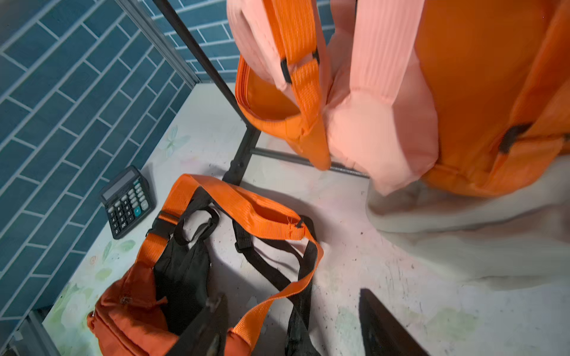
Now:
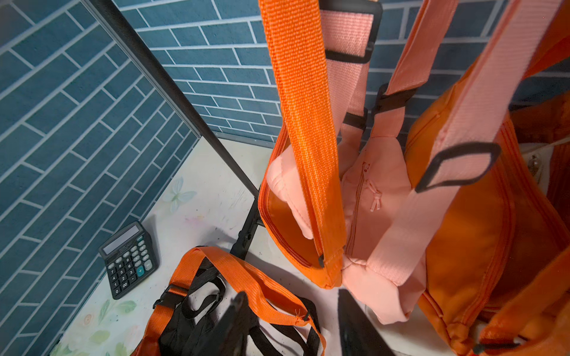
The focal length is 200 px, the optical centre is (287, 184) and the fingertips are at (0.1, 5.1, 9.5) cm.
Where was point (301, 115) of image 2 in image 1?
out of view
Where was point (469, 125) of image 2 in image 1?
out of view
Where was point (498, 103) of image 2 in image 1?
out of view
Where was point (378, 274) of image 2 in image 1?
[364, 91]
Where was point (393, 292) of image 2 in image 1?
[387, 116]
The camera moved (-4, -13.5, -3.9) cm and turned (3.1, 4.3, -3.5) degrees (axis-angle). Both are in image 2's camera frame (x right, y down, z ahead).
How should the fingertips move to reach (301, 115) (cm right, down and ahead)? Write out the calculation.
Match in image 1: out of view, so can't triangulate
Depth ≈ 10.7 cm
Right of the camera ≈ 0.8 cm
Down from the camera ≈ -3.4 cm
Offset = (right, down, depth) - fingertips = (0.8, -3.4, 10.7) - (0.1, 5.1, 9.5) = (0.7, -8.5, 1.2) cm
If I closed now, would that point be between the fingertips? no
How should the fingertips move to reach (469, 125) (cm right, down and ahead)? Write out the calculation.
Match in image 1: out of view, so can't triangulate
Depth ≈ 10.0 cm
Right of the camera ≈ 9.1 cm
Down from the camera ≈ -2.8 cm
Offset = (right, down, depth) - fingertips = (9.1, -2.8, 10.0) - (0.1, 5.1, 9.5) = (9.0, -7.9, 0.5) cm
If I closed now, would that point be between the fingertips? no
